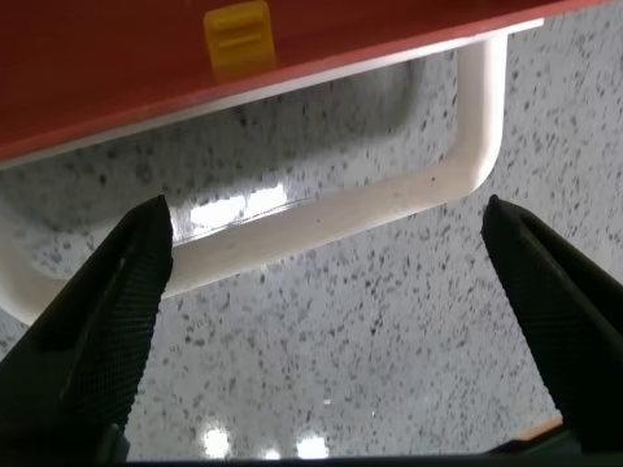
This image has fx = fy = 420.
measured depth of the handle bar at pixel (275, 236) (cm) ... 14.7
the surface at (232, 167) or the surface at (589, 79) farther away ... surface at (589, 79)
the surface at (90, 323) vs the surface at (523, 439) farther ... surface at (523, 439)
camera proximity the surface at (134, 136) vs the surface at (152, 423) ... surface at (134, 136)
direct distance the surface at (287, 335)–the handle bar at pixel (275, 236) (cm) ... 5.8
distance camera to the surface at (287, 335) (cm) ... 18.5
